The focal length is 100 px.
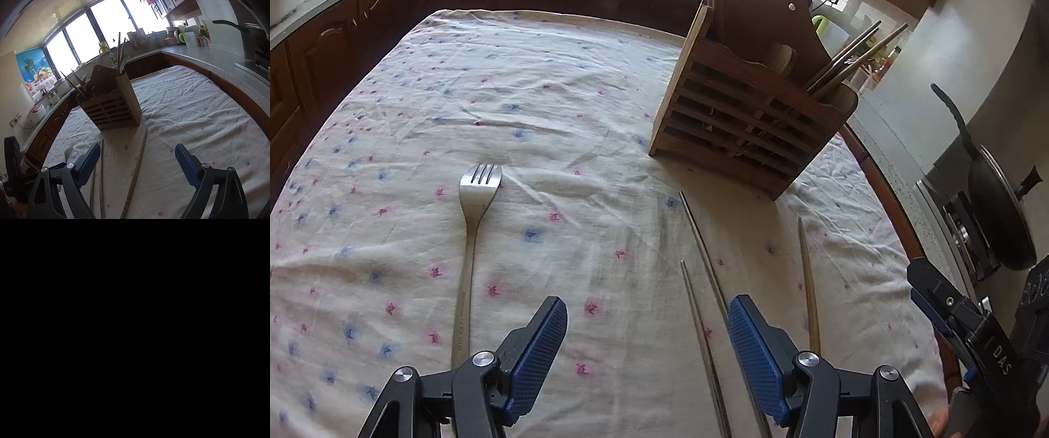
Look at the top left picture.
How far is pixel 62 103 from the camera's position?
3.821 feet

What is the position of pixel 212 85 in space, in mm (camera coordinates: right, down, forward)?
(261, -104, 279)

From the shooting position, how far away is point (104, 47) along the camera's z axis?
1.337m

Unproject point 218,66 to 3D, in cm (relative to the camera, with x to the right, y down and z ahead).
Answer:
(30.2, -18.5, 26.8)

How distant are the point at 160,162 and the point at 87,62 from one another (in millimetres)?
2242

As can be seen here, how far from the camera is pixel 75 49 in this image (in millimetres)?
1555

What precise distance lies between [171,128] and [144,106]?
133 mm

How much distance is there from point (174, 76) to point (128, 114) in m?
0.315

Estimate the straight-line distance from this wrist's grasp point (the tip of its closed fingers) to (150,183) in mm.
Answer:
89

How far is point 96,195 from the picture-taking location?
0.520 ft

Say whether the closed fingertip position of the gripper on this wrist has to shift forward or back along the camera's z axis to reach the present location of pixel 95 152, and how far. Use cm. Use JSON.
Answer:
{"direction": "back", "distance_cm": 3.4}

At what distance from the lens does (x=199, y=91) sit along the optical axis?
11.25 inches

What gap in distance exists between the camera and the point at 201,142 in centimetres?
17.2

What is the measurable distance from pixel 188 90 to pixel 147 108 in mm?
156

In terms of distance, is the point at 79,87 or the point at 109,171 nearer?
the point at 109,171

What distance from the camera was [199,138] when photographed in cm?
18.0

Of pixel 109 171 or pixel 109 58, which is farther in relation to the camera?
pixel 109 58

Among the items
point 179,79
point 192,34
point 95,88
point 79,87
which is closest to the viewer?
point 95,88

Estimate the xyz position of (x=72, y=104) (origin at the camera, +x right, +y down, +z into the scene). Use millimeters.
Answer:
(-985, -167, 1359)

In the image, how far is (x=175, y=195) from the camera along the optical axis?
120 mm

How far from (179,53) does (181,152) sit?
0.733 metres

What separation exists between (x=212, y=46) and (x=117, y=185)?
97.2 centimetres

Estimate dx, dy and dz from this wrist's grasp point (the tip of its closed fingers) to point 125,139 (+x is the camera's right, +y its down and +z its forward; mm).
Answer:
(-30, 25, 130)

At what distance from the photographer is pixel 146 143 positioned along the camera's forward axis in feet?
0.746

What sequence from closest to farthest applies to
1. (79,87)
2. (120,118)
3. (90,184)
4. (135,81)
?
(90,184), (120,118), (135,81), (79,87)

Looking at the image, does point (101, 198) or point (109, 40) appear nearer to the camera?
point (101, 198)

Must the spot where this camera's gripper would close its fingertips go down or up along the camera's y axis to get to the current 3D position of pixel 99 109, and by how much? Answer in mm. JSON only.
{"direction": "up", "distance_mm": 54}
